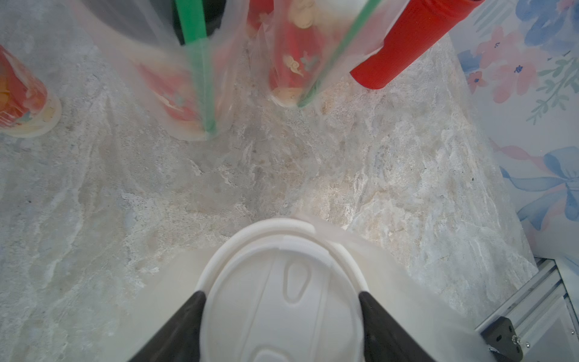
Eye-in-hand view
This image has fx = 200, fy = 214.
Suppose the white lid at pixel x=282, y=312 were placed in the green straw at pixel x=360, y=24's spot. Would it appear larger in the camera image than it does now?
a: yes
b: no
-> b: no
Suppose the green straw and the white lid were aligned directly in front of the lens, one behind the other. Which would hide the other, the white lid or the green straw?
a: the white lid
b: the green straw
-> a: the white lid
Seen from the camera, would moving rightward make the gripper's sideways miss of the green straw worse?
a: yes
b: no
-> b: no
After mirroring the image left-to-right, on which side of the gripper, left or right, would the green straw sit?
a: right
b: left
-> b: left
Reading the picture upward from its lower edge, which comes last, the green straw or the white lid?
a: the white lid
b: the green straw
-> b: the green straw
